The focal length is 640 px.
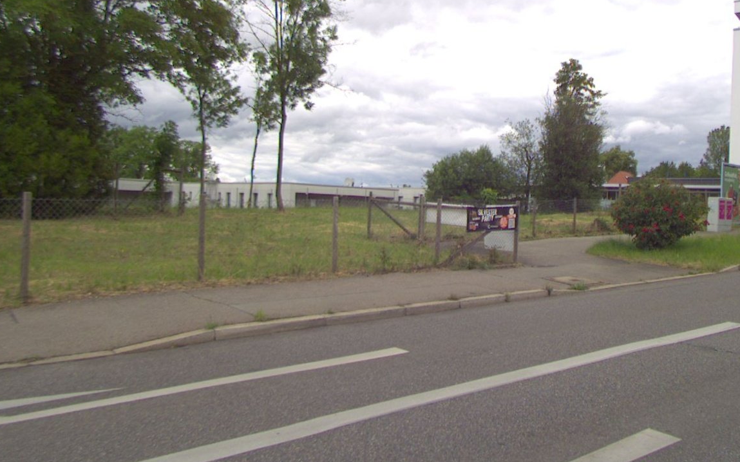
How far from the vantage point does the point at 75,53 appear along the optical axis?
24281 mm

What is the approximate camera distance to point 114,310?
7.93 meters

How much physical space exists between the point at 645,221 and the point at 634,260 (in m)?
1.91

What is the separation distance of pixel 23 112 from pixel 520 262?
17.5 meters

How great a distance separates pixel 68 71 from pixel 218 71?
38.5 feet

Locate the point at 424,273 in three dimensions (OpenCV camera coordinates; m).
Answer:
(1.00, 0.74, 11.43)

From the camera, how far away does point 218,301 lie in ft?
27.9

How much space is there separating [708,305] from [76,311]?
8.43 m

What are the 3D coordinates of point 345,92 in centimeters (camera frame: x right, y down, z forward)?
(-123, -704, 3365)

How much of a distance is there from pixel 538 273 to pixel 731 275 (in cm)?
420

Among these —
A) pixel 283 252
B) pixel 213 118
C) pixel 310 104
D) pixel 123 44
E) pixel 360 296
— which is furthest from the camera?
pixel 213 118

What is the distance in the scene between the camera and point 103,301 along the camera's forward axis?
841cm

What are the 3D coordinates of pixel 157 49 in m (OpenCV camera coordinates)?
(-7.28, -6.06, 22.73)

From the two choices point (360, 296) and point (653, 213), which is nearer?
point (360, 296)

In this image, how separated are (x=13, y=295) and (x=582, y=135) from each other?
52615 millimetres

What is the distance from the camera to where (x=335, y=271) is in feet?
35.8

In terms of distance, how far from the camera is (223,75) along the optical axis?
3751cm

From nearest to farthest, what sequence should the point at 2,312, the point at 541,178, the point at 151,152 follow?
the point at 2,312
the point at 151,152
the point at 541,178

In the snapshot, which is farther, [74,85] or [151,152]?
[151,152]

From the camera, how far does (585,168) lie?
5622cm

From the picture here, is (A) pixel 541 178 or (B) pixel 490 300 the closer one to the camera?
(B) pixel 490 300

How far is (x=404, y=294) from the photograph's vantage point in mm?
9283

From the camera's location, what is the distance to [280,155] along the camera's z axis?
32522 millimetres
